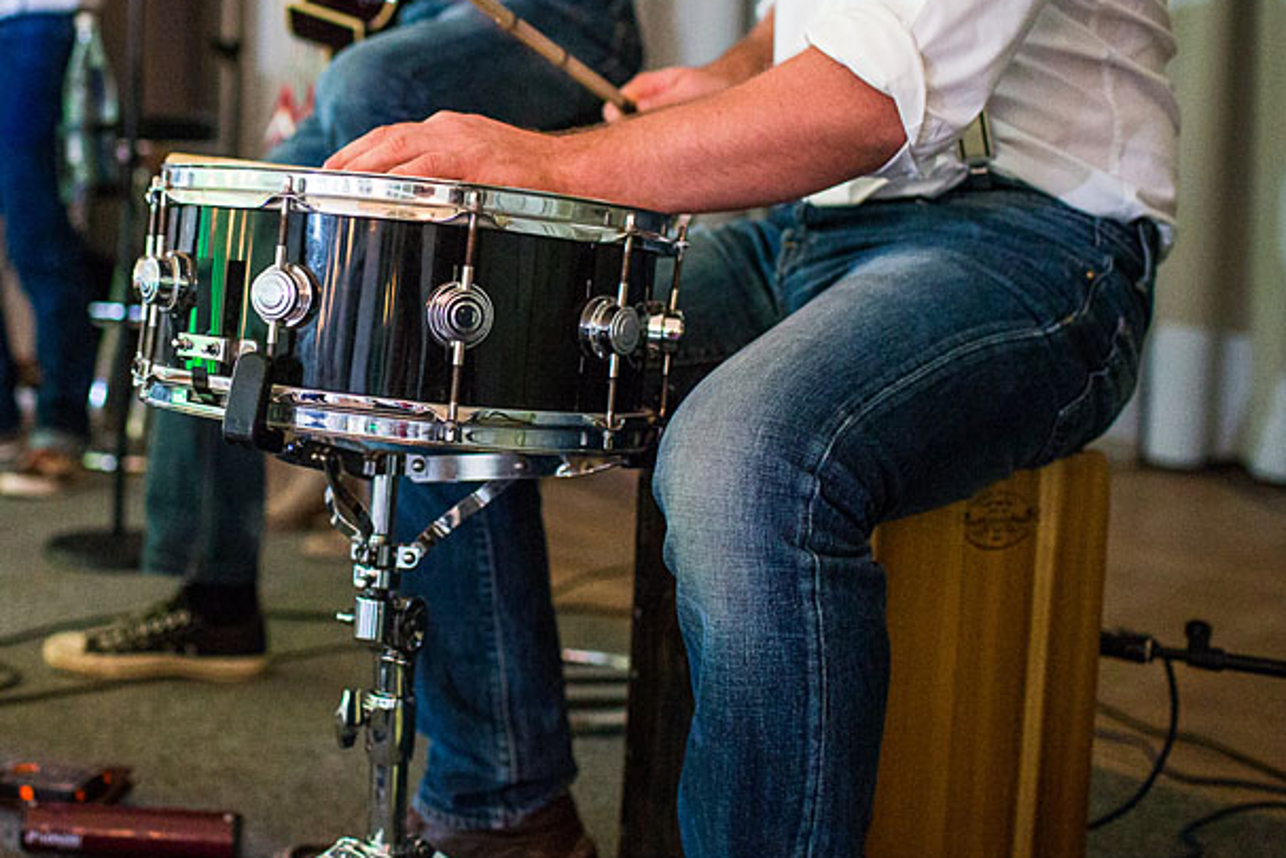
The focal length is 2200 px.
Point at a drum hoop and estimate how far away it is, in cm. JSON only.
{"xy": [418, 420], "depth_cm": 155.9}
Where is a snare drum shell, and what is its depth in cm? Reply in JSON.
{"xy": [397, 299], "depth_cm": 156.3}
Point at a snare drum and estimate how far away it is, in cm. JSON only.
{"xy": [409, 310], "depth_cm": 156.3}
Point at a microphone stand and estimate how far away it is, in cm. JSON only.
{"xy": [128, 181], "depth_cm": 352.8}
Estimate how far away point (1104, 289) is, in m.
1.727
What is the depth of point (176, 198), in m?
1.667
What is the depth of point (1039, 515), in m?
1.762
